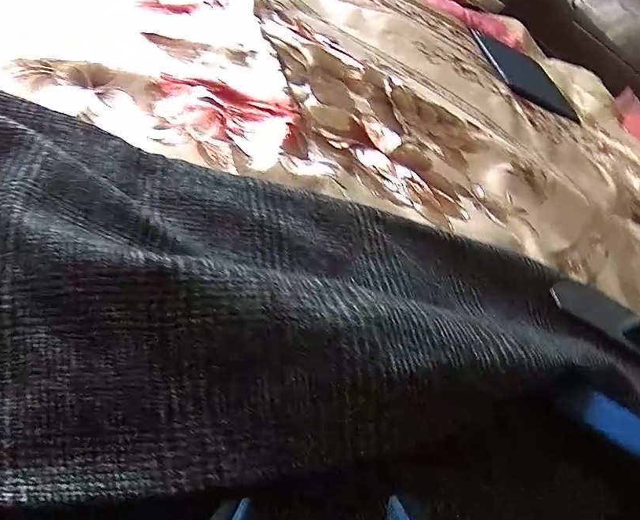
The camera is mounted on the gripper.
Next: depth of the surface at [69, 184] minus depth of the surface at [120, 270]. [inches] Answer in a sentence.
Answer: The camera's distance to the surface at [69, 184] is greater than its distance to the surface at [120, 270] by 0.9 inches.
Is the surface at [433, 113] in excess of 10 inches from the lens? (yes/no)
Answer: Yes
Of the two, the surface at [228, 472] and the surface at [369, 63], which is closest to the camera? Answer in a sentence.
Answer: Comparing how far the surface at [228, 472] and the surface at [369, 63] are from the camera, the nearer is the surface at [228, 472].
